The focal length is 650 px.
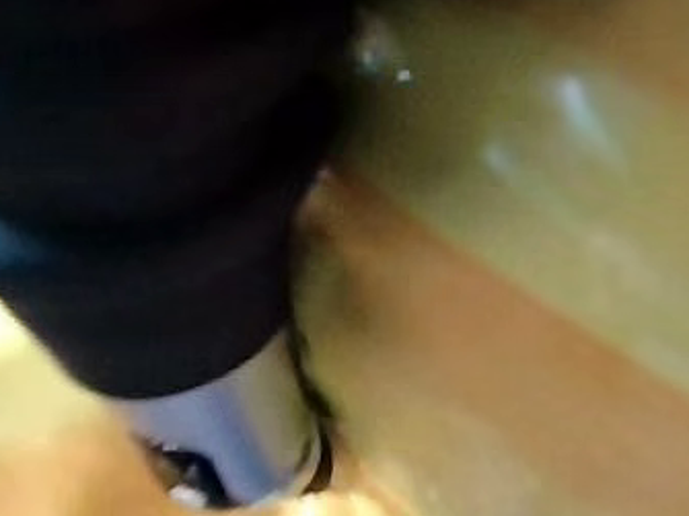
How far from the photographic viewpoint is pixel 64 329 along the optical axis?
8.1 centimetres

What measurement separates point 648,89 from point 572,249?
0.062 feet

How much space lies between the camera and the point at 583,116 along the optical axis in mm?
72

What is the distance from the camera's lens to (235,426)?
0.097 metres

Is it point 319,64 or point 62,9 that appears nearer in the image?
point 62,9

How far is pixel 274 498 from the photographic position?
0.106 m

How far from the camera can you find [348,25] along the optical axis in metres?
0.075

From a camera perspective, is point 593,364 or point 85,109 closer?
point 85,109

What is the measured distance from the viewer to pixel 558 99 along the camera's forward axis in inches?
2.84

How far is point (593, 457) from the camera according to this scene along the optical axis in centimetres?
8.3

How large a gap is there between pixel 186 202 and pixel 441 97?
0.032 metres

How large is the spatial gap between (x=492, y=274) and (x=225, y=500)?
0.057m

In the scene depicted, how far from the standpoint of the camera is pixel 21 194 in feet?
0.221

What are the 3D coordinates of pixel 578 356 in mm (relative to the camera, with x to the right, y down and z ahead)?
(30, 13, 81)

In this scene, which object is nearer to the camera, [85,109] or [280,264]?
[85,109]

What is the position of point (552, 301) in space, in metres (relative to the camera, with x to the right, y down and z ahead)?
(0.026, 0.005, 0.079)

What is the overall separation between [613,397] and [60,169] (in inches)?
2.70

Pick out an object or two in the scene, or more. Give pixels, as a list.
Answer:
- yellow bag (677, 327)
